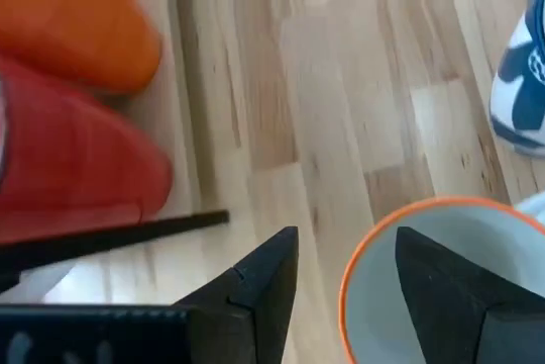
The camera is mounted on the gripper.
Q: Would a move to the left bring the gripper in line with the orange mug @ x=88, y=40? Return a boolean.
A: true
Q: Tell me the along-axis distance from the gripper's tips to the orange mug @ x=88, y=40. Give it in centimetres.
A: 9.2
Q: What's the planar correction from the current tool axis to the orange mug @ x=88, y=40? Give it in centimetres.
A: left by 13.6 / up by 6.9
